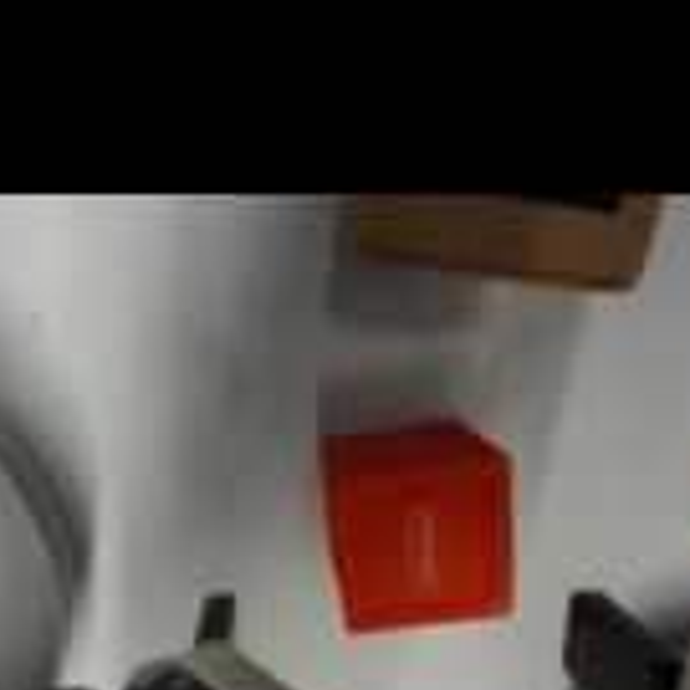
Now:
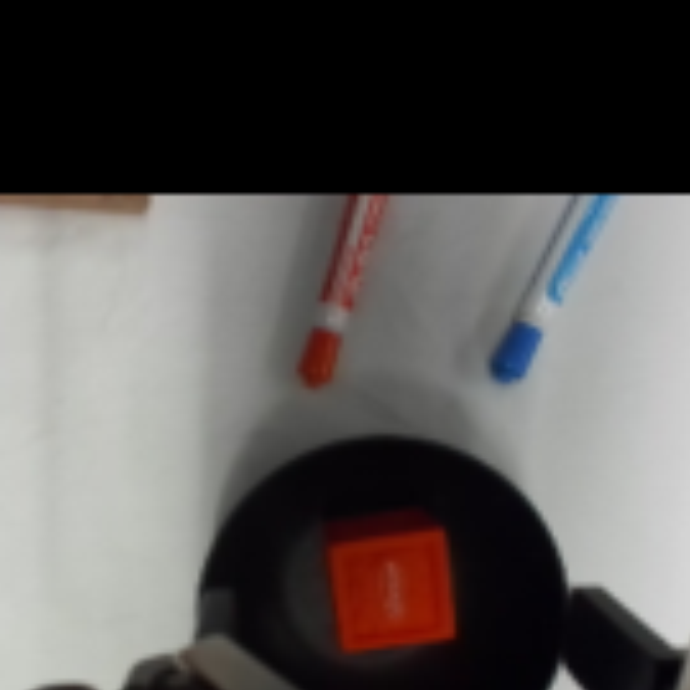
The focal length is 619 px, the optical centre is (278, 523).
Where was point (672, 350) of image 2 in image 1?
out of view
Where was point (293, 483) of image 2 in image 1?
out of view
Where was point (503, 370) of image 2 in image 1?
out of view
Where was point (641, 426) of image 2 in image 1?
out of view
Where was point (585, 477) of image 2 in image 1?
out of view
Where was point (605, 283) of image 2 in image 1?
out of view
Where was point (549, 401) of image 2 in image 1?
out of view
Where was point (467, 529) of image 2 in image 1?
out of view
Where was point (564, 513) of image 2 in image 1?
out of view
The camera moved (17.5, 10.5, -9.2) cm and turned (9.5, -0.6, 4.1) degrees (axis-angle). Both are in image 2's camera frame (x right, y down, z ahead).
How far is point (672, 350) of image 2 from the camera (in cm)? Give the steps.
Same point in image 1: out of view, so can't triangulate
Depth by eye ≈ 33.1 cm
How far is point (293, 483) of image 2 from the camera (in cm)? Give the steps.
Same point in image 1: out of view, so can't triangulate
Depth by eye ≈ 30.2 cm
